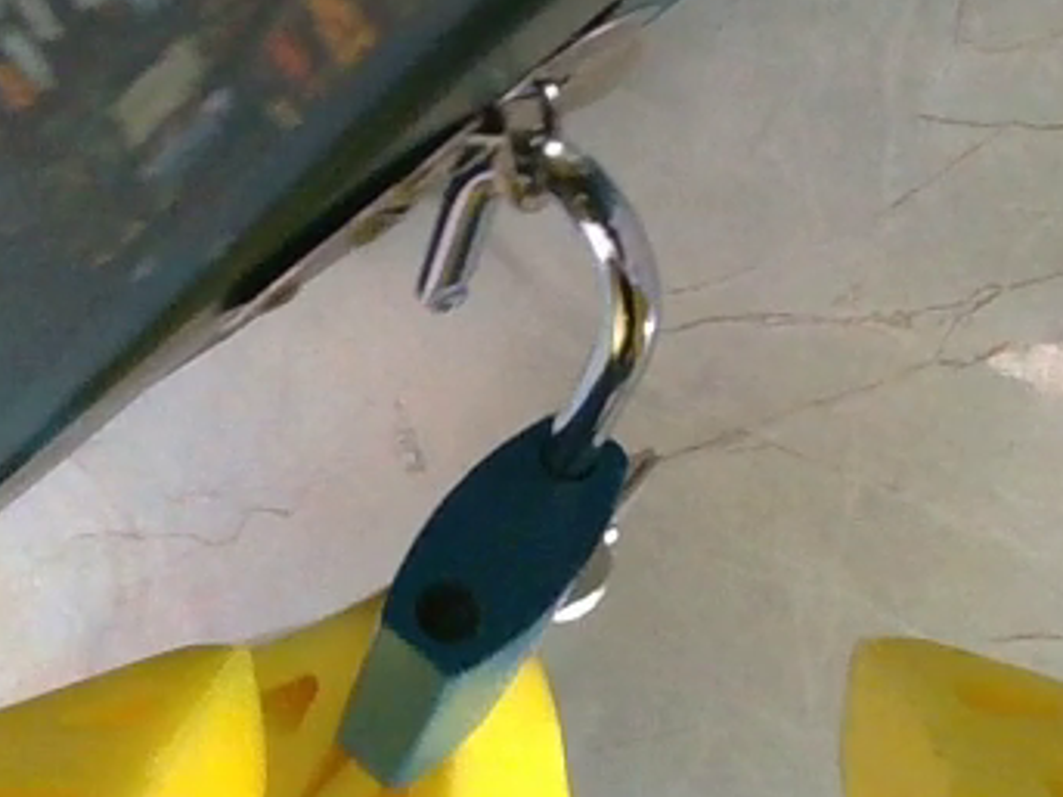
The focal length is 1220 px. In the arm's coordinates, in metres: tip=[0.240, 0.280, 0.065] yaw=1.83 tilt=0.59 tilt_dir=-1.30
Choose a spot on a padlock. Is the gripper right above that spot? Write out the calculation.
Padlock: pixel (481, 600)
Spot straight below the gripper: (823, 375)
Offset right in the picture ≈ -0.007 m
Offset up in the picture ≈ 0.006 m (measured parallel to the ground, though from here the point appears below the landing spot)
Picture right, in the arm's axes = (cos(yaw), sin(yaw)) = (cos(1.83), sin(1.83)) = (-0.256, 0.967)
Picture up, in the arm's axes = (-sin(yaw), cos(yaw)) = (-0.967, -0.256)
Move = offset right * picture right + offset up * picture up = -0.007 * (-0.256, 0.967) + 0.006 * (-0.967, -0.256) = (-0.004, -0.008) m
Target = tip + move = (0.240, 0.280) + (-0.004, -0.008) = (0.236, 0.272) m
Length of the move = sqrt((-0.004)^2 + (-0.008)^2) = 0.009 m
Lined up (within 0.02 m)? 0.009 < 0.02, so yes
